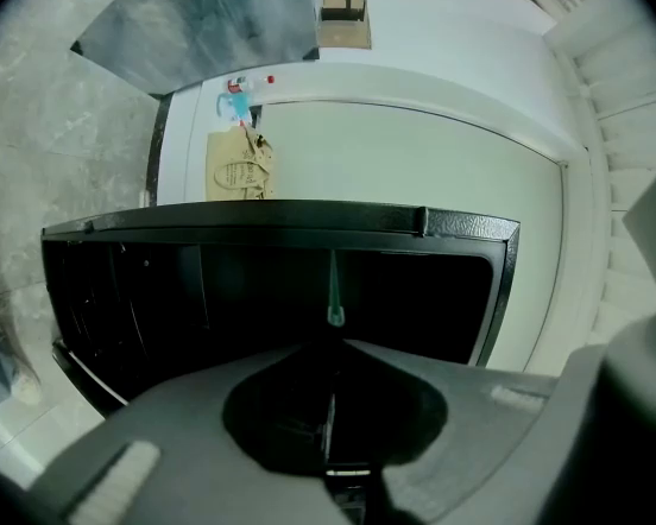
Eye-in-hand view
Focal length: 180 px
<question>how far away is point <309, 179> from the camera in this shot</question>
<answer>Approximately 70.3 cm.</answer>
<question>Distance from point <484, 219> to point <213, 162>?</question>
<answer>Approximately 74.5 cm.</answer>
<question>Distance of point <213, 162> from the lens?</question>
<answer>Approximately 51.7 cm.</answer>
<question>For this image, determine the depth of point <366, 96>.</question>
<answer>Approximately 60.4 cm.</answer>
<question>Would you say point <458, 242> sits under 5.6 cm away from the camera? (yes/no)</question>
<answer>No.</answer>
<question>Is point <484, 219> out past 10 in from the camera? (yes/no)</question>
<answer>No.</answer>
